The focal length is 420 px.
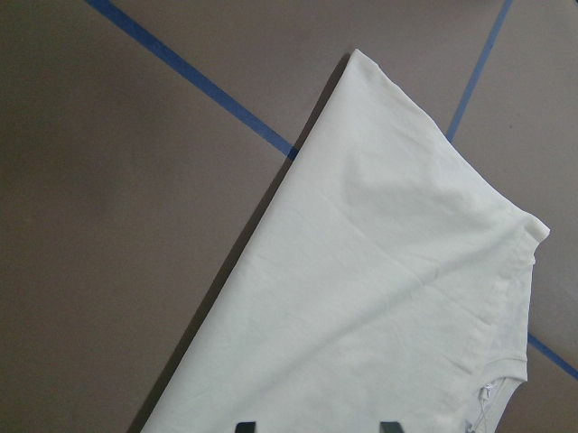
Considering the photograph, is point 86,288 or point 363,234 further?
point 363,234

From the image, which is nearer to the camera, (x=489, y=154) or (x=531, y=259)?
(x=489, y=154)

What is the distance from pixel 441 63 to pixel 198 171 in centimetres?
26.4

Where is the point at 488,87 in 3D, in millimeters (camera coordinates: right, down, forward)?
(205, -136, 434)

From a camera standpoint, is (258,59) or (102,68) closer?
(102,68)

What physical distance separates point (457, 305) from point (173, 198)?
28.3cm

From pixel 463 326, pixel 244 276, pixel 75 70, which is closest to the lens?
pixel 75 70

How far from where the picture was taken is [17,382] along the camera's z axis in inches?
9.36

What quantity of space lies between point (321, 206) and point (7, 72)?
0.724 feet

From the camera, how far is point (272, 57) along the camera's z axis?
1.040 ft

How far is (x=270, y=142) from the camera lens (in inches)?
12.39

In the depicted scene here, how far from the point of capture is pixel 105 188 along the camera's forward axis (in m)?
0.261

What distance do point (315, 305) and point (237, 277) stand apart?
0.231 feet

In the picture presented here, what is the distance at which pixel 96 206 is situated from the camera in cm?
25.8

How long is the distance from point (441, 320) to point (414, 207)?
0.109m

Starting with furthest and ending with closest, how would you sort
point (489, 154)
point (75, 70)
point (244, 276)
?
point (489, 154), point (244, 276), point (75, 70)

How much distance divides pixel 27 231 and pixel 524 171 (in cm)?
46.8

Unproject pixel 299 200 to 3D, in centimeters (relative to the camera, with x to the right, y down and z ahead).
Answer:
(0.8, -1.4, 32.3)

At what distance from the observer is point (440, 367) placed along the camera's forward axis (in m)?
0.390

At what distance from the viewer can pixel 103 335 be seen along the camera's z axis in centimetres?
26.0

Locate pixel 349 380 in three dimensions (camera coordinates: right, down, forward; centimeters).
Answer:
(4.9, 13.2, 34.4)

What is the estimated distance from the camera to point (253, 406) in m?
0.304

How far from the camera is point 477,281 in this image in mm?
417
